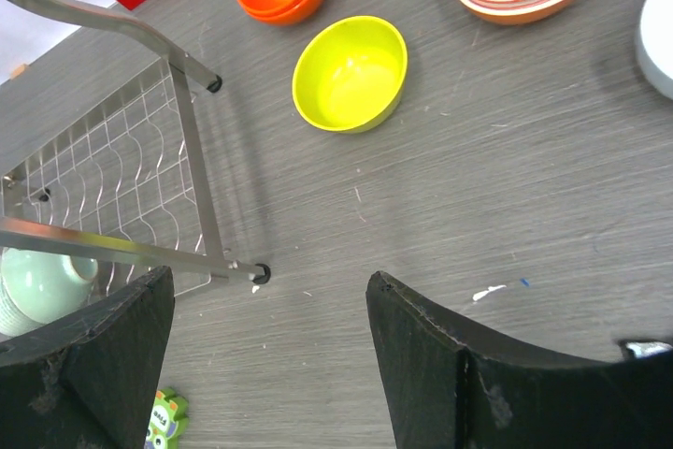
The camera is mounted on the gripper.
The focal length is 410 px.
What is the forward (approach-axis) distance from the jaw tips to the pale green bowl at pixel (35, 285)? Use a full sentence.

For the fingertips to be even with the pale green bowl at pixel (35, 285), the arm must advance 6.4 inches.

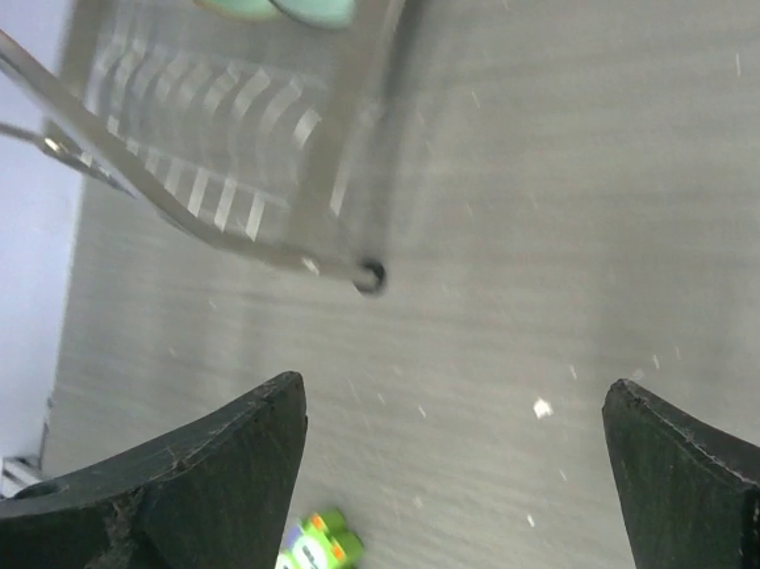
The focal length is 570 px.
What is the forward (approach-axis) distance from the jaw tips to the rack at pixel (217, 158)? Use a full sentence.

For the fingertips to be even with the rack at pixel (217, 158), the arm must advance 13.2 inches.

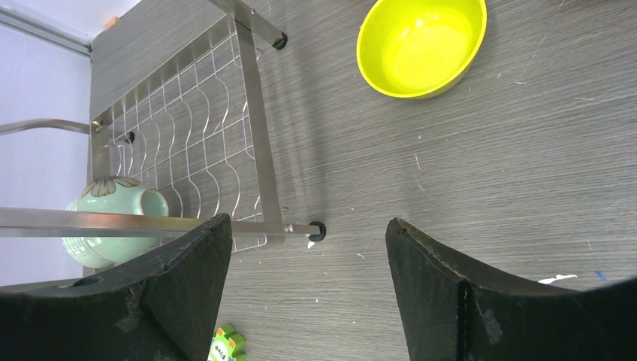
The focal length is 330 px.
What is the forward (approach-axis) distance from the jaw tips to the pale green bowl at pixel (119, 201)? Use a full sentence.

For the fingertips to be even with the pale green bowl at pixel (119, 201), the arm must advance 6.3 inches.

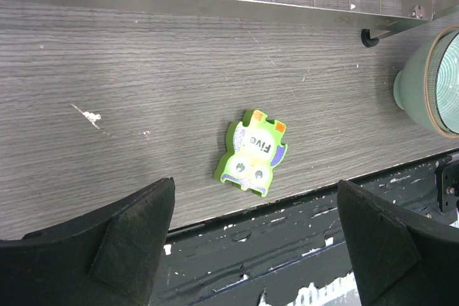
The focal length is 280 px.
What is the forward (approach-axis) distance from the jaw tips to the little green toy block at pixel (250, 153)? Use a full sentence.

For the fingertips to be even with the little green toy block at pixel (250, 153), the arm must advance 2.8 inches.

